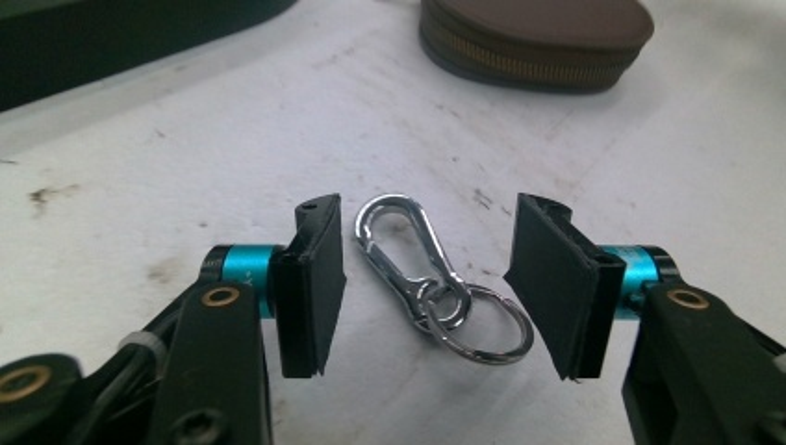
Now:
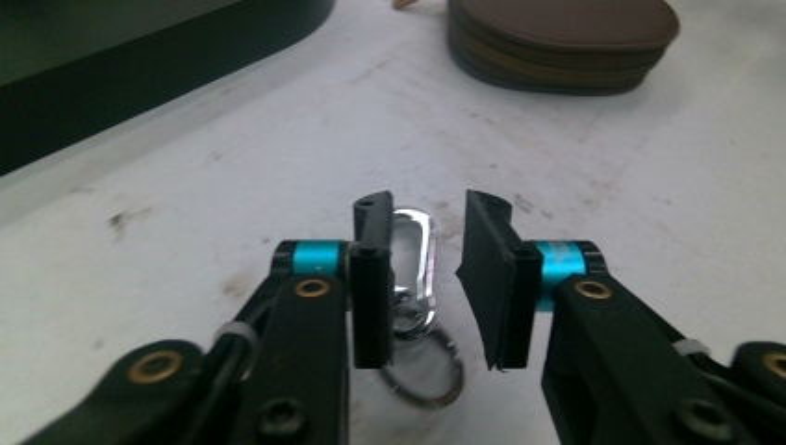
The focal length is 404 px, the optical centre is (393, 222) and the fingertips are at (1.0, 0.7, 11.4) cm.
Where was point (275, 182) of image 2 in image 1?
[220, 164]
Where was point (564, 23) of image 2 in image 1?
[537, 17]
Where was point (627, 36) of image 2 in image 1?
[600, 33]
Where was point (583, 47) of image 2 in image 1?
[554, 42]
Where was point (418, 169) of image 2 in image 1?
[375, 158]
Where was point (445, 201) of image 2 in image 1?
[400, 191]
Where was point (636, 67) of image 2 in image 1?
[609, 68]
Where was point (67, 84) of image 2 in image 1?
out of view
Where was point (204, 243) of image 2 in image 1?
[134, 225]
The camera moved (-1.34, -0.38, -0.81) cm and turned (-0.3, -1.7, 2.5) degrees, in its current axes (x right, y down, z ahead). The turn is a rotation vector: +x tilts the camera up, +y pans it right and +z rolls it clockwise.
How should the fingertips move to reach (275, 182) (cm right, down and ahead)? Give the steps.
Same point in image 1: (220, 164)
Lens distortion: small
Without the rotation = (220, 164) rotated by (0.3, 1.7, -2.5) degrees = (232, 170)
Parallax in x = 232 - 275 = -43 px
Pixels from centre = 232 - 393 = -161 px
Depth = (focal length * move right - pixels from centre * move ahead) / parallax = (404 * (-1.34) - (-161) * (-0.81)) / (-43) = (-541.36 - 130.41) / (-43) = -671.77 / (-43) = 15.6 cm
Right of the camera = (x - centre x) * depth / focal length = (275 - 393) * 15.6 / 404 = -4.6 cm
Down from the camera = (y - centre y) * depth / focal length = (182 - 222) * 15.6 / 404 = -1.5 cm
From the fingertips = (right, down, depth) - fingertips = (-4.6, -1.5, 15.6) - (1.0, 0.7, 11.4) = (-5.6, -2.2, 4.2) cm
Between the fingers? no
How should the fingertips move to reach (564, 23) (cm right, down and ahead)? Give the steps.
Same point in image 1: (537, 17)
Lens distortion: small
Without the rotation = (537, 17) rotated by (0.3, 1.7, -2.5) degrees = (542, 6)
Parallax in x = 542 - 564 = -22 px
Pixels from centre = 542 - 393 = 149 px
Depth = (focal length * move right - pixels from centre * move ahead) / parallax = (404 * (-1.34) - 149 * (-0.81)) / (-22) = (-541.36 - (-120.69)) / (-22) = -420.67 / (-22) = 19.1 cm
Right of the camera = (x - centre x) * depth / focal length = (564 - 393) * 19.1 / 404 = 8.1 cm
Down from the camera = (y - centre y) * depth / focal length = (23 - 222) * 19.1 / 404 = -9.4 cm
From the fingertips = (right, down, depth) - fingertips = (8.1, -9.4, 19.1) - (1.0, 0.7, 11.4) = (7.1, -10.1, 7.7) cm
Between the fingers? no
